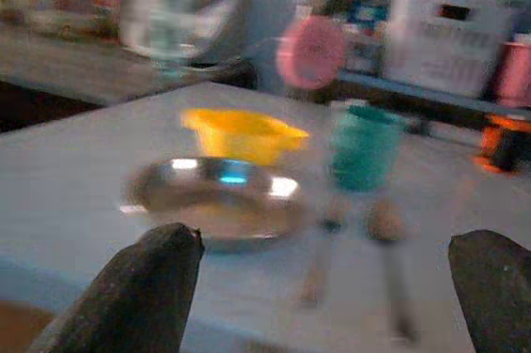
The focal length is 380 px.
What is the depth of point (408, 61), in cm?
83.3
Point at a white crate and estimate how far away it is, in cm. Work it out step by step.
Position in the image: (444, 44)
Endpoints: (388, 29), (499, 50)
Apparent size = sqrt((499 - 388)^2 + (50 - 29)^2) = 113 px
Actual size: about 24.1 cm
Depth = focal length * actual size / apparent size = 380 * 24.1 / 113 = 81.0 cm
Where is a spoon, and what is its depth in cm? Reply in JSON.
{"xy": [382, 224], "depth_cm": 38.2}
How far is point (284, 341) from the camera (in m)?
0.226
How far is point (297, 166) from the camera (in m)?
0.482
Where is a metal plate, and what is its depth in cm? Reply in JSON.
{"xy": [245, 206], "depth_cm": 36.1}
